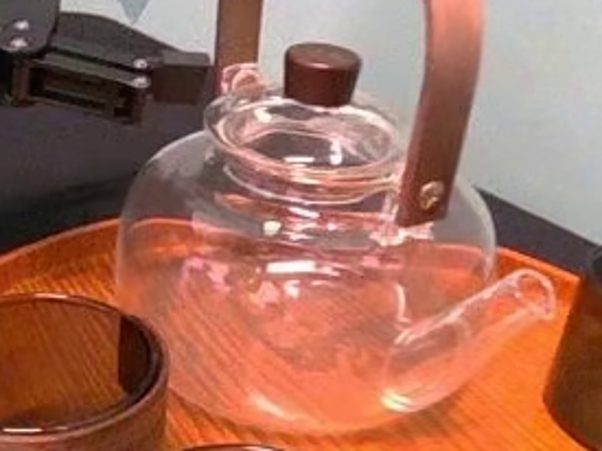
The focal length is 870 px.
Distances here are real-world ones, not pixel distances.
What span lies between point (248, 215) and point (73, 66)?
3.19 inches

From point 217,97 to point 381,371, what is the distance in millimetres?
119

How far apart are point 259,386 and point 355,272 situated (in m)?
0.050

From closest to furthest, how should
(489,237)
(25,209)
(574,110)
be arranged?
(489,237) < (25,209) < (574,110)

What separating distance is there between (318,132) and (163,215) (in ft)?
0.198

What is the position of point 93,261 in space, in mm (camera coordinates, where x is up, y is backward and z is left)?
(-17, -389, 96)

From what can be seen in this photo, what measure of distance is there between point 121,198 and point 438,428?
231 mm

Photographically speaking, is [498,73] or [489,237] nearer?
[489,237]

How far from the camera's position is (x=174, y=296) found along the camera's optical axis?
29.0cm

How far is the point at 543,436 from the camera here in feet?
1.051

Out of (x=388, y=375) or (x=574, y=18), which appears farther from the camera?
(x=574, y=18)

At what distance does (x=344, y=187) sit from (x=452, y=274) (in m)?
0.046

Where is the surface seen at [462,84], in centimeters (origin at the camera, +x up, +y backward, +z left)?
(4.0, -25.7, -4.6)

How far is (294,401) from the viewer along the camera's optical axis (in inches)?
11.18

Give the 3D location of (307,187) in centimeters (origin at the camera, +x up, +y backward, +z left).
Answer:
(1.2, -28.4, -0.2)

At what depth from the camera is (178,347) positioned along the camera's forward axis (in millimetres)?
291

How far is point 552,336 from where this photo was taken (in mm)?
384

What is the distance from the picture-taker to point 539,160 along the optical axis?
520 mm

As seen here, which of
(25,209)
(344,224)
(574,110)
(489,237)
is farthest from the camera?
(574,110)

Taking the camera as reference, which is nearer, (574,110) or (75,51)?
(75,51)

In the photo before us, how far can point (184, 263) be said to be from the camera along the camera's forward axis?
288 millimetres

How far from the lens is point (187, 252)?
288 millimetres

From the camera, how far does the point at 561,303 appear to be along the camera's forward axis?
407 millimetres
